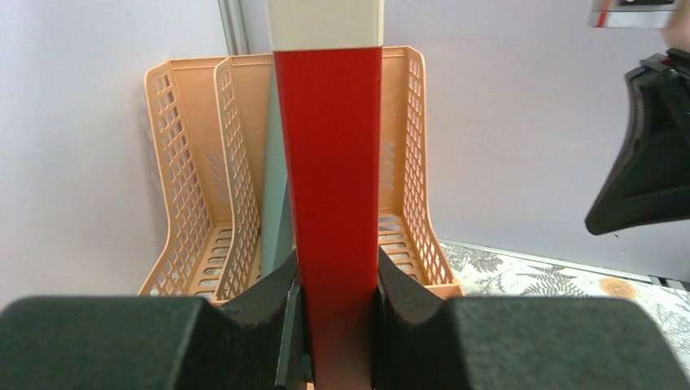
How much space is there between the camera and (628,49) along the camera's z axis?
1.357ft

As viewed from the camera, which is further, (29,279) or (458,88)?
(458,88)

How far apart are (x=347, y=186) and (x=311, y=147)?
0.012 metres

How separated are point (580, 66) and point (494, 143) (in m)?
0.139

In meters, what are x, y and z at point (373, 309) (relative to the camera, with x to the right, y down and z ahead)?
(0.007, 0.030, 0.093)

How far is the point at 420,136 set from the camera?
447 millimetres

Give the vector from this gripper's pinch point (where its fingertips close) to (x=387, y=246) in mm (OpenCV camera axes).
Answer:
(65, 54, 384)

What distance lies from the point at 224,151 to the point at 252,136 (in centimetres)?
9.6

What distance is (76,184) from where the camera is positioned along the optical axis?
378mm

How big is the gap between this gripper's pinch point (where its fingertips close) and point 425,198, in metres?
0.310

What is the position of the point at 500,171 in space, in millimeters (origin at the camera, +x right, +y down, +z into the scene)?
(234, -41, 529)

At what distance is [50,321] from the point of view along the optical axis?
3.2 cm

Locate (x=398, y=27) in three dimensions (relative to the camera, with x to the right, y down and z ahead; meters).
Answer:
(0.072, -0.240, 0.486)

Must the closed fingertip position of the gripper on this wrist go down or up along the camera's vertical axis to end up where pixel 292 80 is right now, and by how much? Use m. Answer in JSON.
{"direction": "up", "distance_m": 0.041}

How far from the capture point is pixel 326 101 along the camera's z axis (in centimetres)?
6.8

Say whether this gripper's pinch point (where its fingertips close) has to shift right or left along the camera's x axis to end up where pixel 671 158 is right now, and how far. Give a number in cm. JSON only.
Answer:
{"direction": "right", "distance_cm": 21.8}

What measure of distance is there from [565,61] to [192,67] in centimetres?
48.4

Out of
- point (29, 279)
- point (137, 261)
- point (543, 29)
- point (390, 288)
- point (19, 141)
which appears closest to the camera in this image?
point (390, 288)

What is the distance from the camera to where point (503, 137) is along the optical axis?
506mm

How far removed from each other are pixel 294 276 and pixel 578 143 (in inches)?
20.27

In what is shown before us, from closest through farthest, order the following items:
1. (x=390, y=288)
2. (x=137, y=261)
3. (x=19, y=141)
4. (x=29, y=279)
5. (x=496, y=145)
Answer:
(x=390, y=288)
(x=19, y=141)
(x=29, y=279)
(x=137, y=261)
(x=496, y=145)

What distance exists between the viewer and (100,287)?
42.3 cm

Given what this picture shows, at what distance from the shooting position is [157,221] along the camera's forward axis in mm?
488

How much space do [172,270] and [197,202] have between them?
0.419ft

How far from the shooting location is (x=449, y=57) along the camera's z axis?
0.482 meters

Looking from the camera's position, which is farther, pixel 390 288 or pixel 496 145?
pixel 496 145
